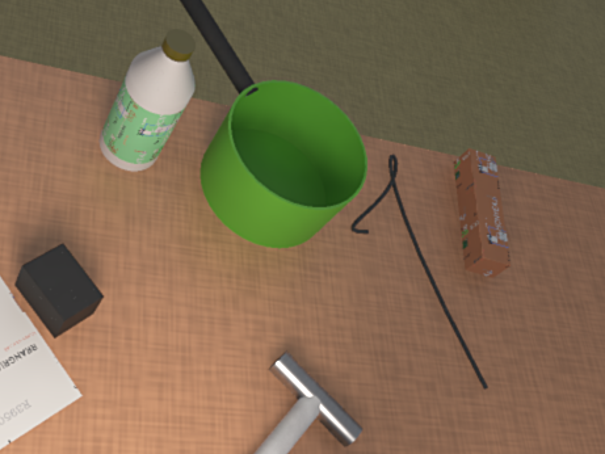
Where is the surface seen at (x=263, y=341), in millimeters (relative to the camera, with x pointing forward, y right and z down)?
(842, -42, 121)

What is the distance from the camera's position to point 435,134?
2285mm

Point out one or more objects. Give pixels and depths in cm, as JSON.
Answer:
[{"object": "hammer", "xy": [284, 438], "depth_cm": 77.2}, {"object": "bottle", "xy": [150, 103], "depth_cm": 77.3}, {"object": "block", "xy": [58, 290], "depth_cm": 71.7}]

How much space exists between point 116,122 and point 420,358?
0.43 m

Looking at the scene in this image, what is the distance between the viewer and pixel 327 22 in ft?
7.59

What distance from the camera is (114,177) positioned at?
856 mm

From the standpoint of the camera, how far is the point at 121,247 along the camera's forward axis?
0.82 metres

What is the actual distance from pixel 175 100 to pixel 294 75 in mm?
1401

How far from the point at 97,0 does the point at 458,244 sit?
1301 mm

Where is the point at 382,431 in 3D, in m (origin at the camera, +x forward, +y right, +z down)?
(0.857, 0.085, 0.217)

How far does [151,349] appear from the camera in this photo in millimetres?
781

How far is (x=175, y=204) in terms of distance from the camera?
87.5 centimetres

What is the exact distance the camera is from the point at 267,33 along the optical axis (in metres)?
2.18

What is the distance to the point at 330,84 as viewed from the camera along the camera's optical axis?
7.183 ft
